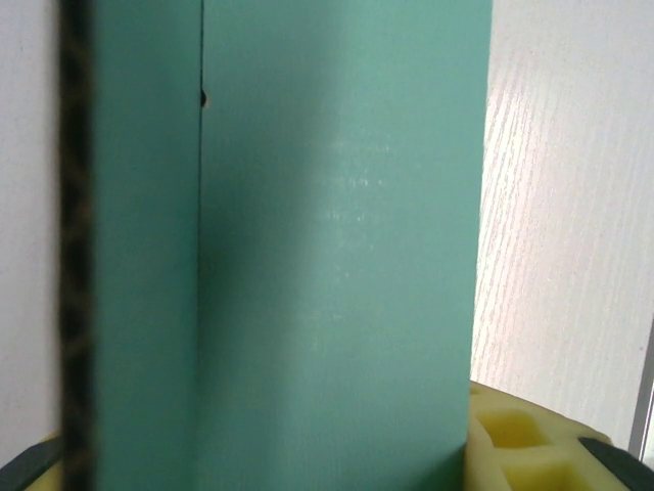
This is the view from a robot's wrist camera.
Q1. How far off is the point at column 550, row 208 from whoever took this picture? I need it in cm. Digits only.
A1. 16.3

Q2. How far off is the point at column 560, row 291 from whoever took this picture? I need it in cm. Digits only.
A2. 16.4

Q3. How far off is the point at column 598, row 170 from whoever took this picture? I need it in cm. Digits only.
A3. 16.4

Q4. How far off is the point at column 592, row 205 from whoever took this picture? I need it in cm. Digits only.
A4. 16.4

Q5. How far off is the point at column 456, row 158 from whoever took this picture? I need it in cm. Digits only.
A5. 6.1

